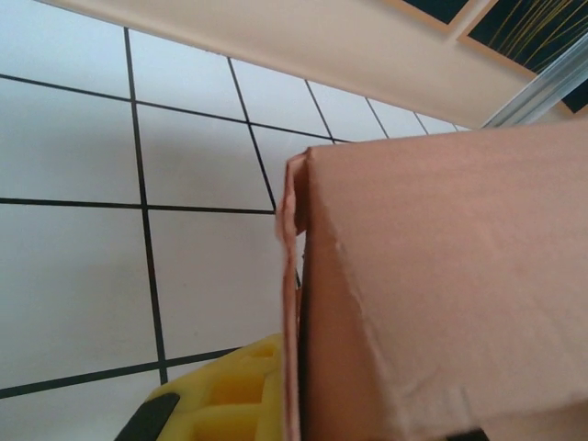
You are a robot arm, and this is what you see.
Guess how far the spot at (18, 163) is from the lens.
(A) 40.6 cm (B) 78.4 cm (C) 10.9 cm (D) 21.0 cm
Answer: (D)
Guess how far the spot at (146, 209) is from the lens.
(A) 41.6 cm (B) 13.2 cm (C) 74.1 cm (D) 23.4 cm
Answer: (D)
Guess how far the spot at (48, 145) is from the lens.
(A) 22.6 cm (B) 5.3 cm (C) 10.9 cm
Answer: (A)
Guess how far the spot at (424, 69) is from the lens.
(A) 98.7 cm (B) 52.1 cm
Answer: (B)
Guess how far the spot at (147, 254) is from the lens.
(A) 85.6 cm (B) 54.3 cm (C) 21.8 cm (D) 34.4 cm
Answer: (C)
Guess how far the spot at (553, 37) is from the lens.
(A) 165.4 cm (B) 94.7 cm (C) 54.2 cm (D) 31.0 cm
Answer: (C)
